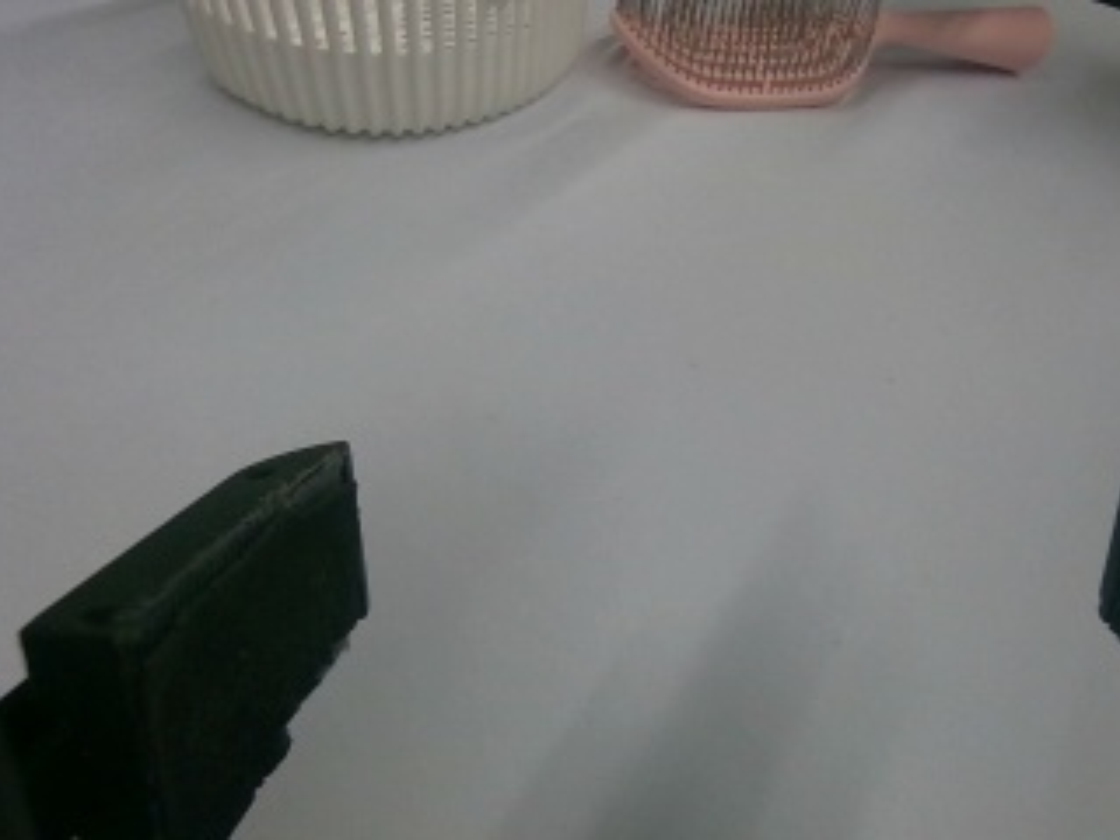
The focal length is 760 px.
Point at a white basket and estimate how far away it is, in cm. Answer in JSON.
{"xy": [351, 64], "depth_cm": 24.4}
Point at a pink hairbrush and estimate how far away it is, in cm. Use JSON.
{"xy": [740, 54], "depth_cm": 32.9}
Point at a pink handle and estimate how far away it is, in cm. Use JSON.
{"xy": [995, 40], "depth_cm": 36.5}
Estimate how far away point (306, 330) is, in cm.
20.6
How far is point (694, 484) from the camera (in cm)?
19.3
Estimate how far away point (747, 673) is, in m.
0.163
